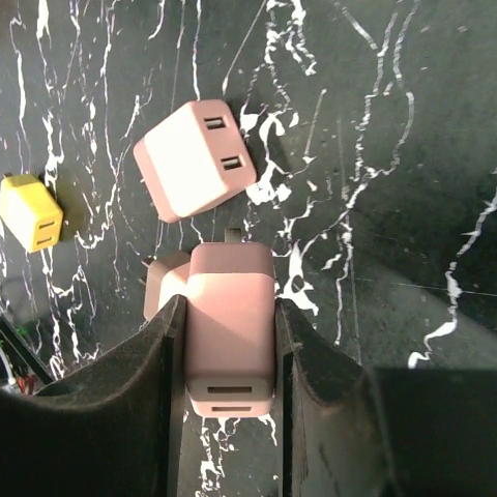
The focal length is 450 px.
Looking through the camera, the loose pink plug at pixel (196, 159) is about 18 centimeters away.
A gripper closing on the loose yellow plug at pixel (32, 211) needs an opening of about 6 centimeters.
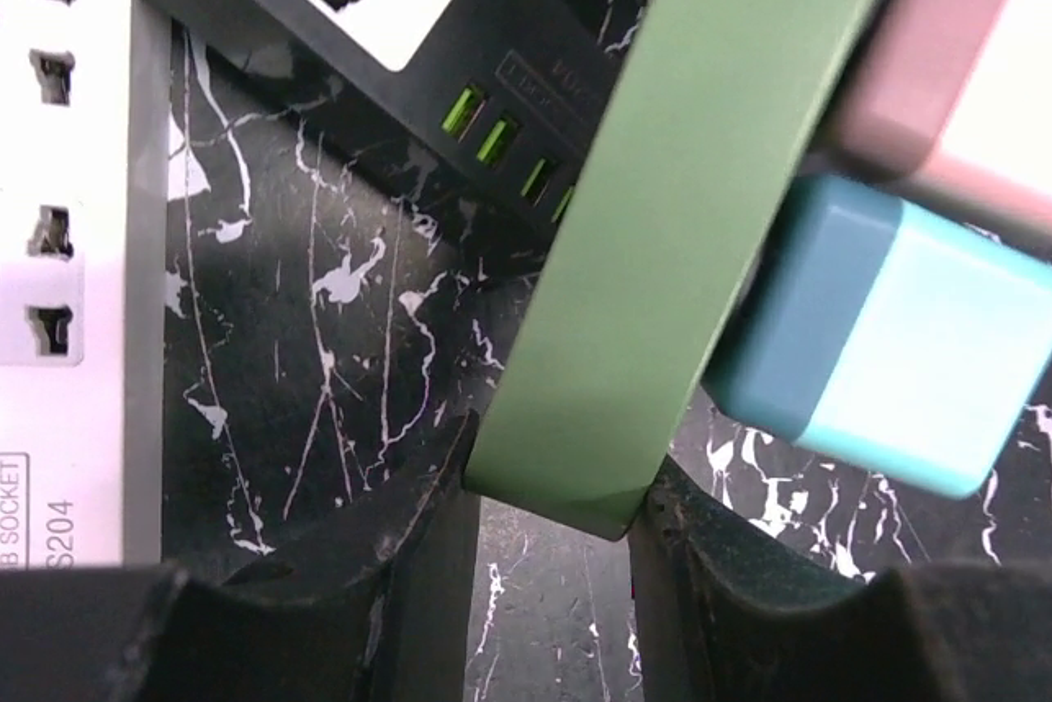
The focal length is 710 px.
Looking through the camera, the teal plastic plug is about 10 centimeters away.
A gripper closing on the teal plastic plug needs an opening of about 5 centimeters.
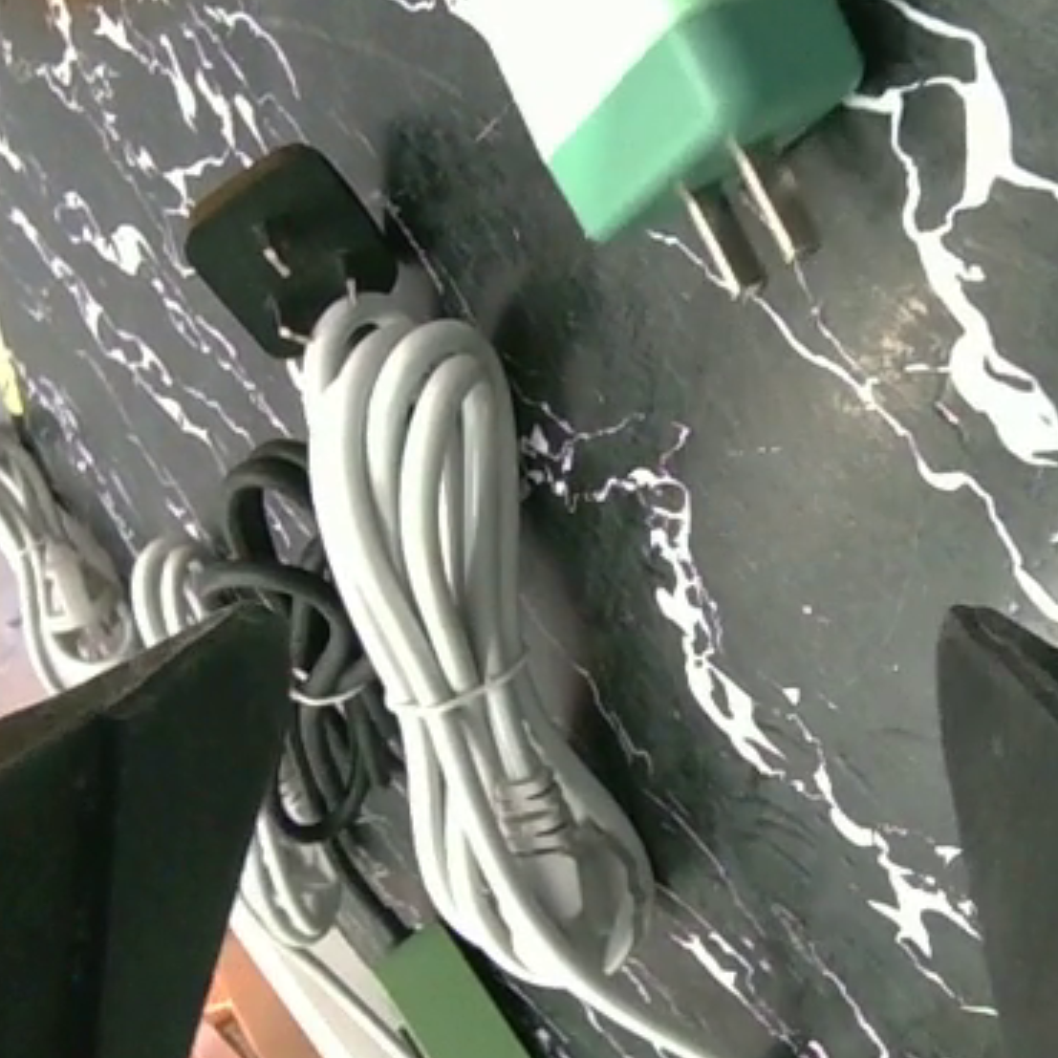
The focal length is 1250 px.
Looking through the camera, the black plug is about 25 centimeters away.
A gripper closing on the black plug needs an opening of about 4 centimeters.
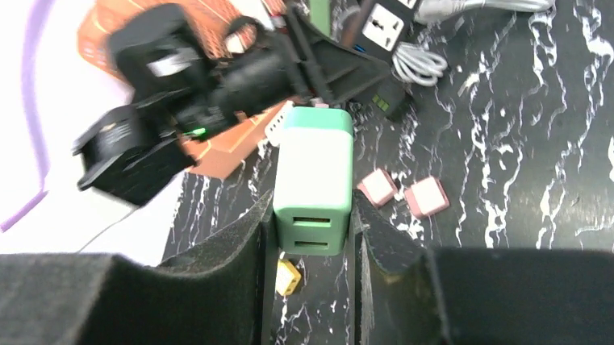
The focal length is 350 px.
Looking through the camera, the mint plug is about 12 centimeters away.
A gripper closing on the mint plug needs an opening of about 3 centimeters.
